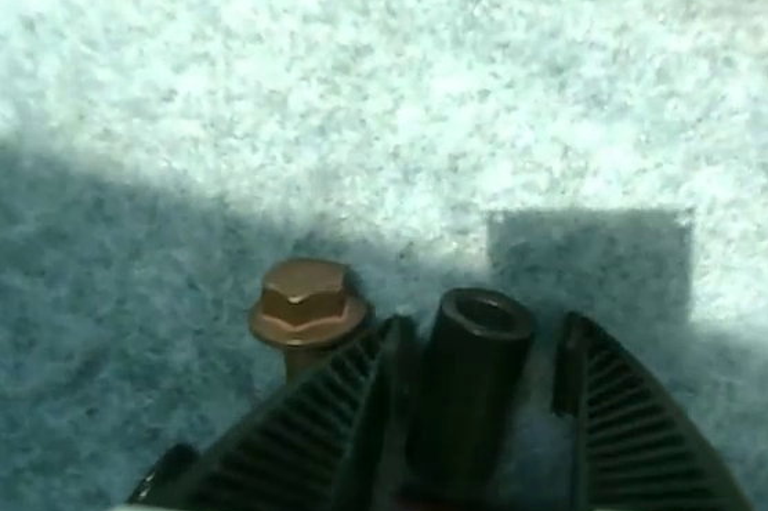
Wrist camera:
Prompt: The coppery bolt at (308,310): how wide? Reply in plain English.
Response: Around 0.7 in across.

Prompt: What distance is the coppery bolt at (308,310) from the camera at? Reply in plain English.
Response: Looks like 4.3 in.

